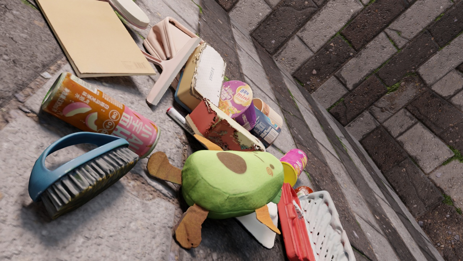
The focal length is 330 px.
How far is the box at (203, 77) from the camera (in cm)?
75.0
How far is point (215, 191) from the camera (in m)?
0.485
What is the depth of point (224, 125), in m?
0.650
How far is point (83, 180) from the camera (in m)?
0.340
